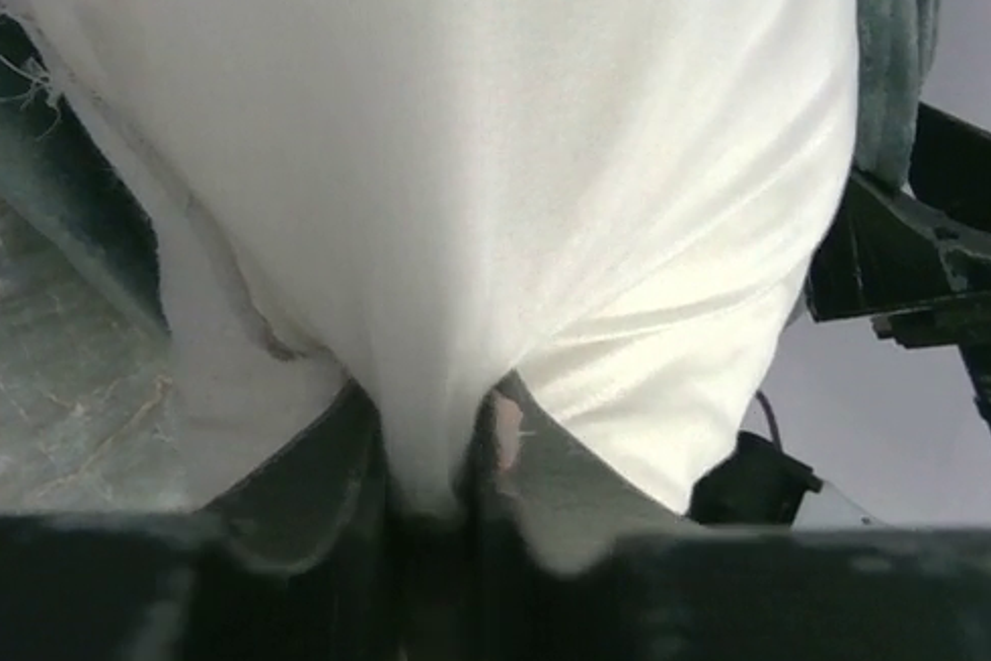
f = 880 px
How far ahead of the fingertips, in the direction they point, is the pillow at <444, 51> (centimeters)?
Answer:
The pillow at <444, 51>: 2.9 centimeters.
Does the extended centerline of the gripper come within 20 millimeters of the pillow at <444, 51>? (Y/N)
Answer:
N
